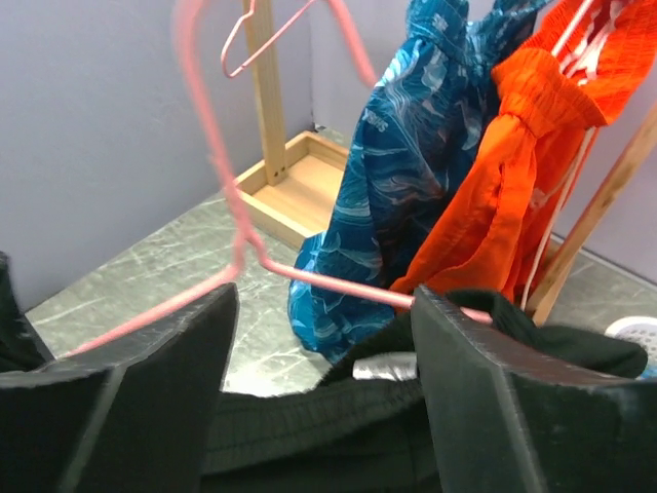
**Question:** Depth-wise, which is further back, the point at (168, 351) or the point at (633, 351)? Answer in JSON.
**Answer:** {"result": "point at (633, 351)"}

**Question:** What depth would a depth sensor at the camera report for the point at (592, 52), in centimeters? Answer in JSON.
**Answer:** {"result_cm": 43.0}

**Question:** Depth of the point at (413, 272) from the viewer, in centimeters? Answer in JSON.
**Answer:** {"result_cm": 37.8}

